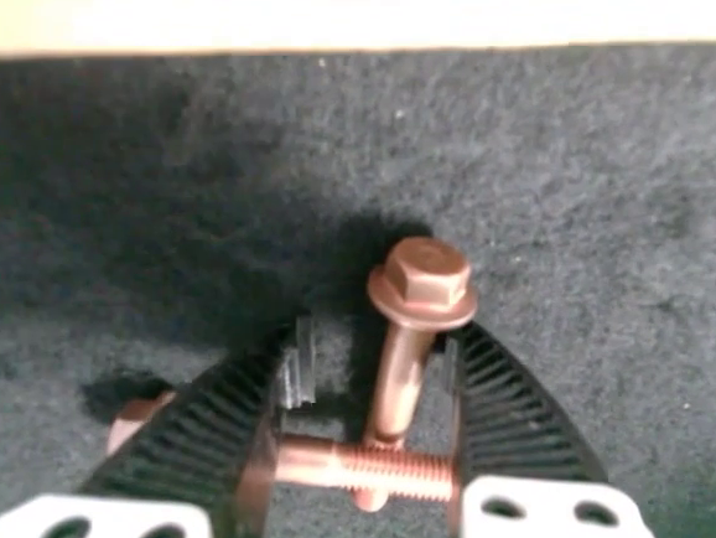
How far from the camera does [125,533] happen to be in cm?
6.9

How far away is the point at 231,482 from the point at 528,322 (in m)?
0.079

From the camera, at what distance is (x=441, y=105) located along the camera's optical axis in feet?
0.340

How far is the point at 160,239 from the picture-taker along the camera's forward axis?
0.115 metres

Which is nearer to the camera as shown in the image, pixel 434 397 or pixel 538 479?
pixel 538 479

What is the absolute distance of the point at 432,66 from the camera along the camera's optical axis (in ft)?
0.327

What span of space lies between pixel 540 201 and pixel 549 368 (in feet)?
0.151

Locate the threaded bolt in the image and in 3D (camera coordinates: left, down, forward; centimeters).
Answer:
[363,470], at (-0.1, 4.0, 11.5)

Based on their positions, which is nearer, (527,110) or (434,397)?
(527,110)

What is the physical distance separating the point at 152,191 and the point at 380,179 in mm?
44

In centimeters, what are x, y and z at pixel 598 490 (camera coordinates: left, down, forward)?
(-3.2, 3.0, 7.7)

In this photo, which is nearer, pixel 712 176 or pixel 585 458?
pixel 585 458

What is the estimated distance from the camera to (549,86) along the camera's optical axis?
0.103m

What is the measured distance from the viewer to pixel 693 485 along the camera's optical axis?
0.541 feet

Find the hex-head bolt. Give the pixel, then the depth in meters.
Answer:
(419, 286), 0.098 meters

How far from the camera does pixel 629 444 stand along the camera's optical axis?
0.155m

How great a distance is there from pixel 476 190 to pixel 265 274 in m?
0.047

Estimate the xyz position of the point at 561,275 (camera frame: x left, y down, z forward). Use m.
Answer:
(-0.045, 0.001, 0.124)

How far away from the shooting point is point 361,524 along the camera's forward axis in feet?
0.565
